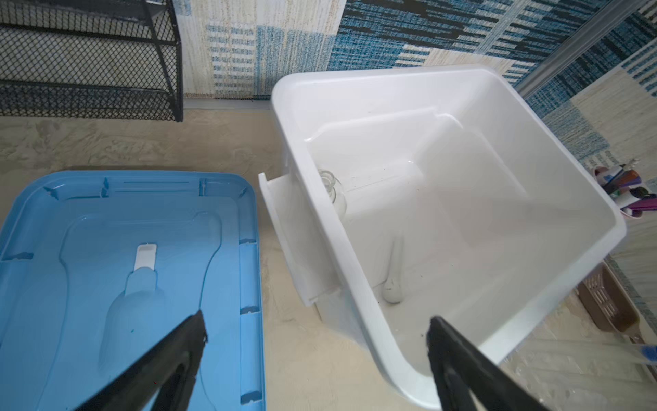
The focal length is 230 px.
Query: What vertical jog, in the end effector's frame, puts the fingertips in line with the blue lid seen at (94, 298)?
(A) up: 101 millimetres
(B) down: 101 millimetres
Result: B
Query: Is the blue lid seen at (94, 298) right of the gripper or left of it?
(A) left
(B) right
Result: A
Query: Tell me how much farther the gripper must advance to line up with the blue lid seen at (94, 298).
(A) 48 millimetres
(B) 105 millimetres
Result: B
